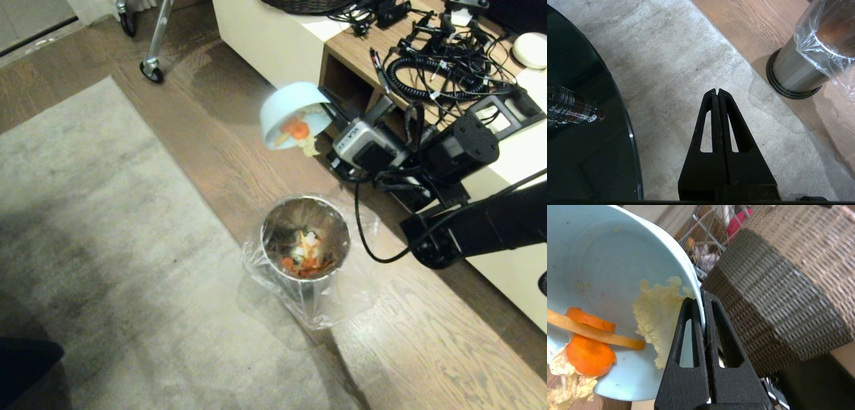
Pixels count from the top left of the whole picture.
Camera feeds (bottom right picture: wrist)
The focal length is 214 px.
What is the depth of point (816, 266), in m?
0.45
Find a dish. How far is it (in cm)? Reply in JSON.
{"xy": [580, 264], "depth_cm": 15.0}
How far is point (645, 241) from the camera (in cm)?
13.6
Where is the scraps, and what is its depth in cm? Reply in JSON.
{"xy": [588, 354], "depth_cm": 14.1}
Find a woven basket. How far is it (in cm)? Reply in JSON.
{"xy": [789, 287], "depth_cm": 47.0}
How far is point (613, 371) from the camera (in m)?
0.16
